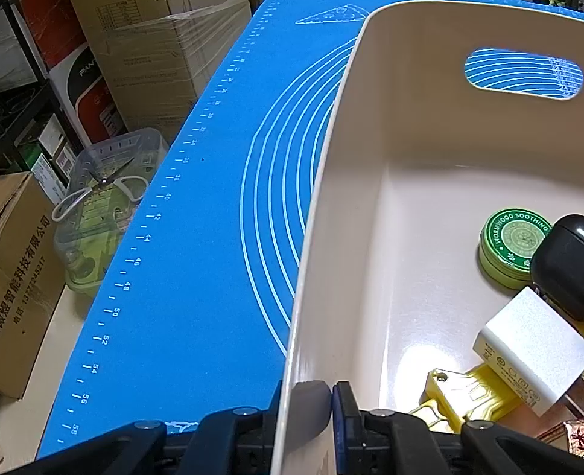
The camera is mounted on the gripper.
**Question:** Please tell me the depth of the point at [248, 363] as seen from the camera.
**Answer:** ~235 mm

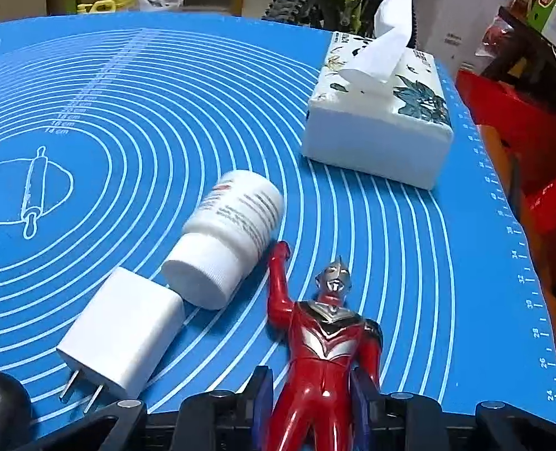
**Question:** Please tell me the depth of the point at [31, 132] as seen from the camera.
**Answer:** ~273 mm

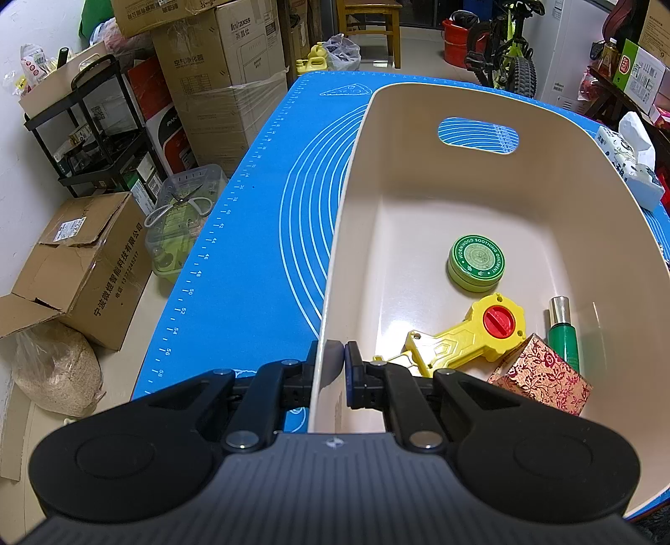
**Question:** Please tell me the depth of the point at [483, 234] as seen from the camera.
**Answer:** ~276 mm

